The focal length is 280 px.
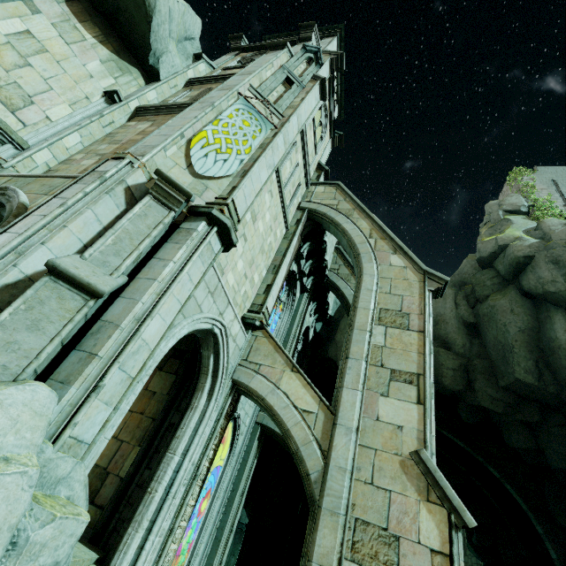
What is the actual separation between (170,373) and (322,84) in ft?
43.7

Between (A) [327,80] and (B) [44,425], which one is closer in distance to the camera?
(B) [44,425]

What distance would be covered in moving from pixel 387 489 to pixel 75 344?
662 cm

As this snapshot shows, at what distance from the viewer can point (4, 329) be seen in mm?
3416

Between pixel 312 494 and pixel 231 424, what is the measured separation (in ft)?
15.2

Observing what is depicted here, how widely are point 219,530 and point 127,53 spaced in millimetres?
17294

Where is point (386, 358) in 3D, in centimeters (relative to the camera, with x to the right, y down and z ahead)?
(286, 208, 780)

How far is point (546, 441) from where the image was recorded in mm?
13805

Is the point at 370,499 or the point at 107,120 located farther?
the point at 107,120

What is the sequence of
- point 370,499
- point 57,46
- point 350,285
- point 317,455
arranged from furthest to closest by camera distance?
point 350,285 → point 57,46 → point 317,455 → point 370,499

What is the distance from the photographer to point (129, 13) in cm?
995

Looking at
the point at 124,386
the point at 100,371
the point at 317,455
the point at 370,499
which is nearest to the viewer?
the point at 100,371

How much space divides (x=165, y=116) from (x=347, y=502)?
12.2m

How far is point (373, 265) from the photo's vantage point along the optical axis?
10086mm

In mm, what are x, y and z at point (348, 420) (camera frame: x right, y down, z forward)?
(1589, 3316, 6824)

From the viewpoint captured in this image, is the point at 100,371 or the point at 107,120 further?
the point at 107,120

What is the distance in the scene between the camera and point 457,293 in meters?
19.9

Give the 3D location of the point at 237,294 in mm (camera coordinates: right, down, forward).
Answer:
(-1413, 370, 8781)

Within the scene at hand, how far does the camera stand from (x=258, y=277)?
33.4 ft

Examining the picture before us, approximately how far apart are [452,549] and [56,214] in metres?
8.96

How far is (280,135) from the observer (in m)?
9.07

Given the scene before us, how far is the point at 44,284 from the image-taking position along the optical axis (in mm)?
3811

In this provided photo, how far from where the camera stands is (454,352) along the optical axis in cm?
1741
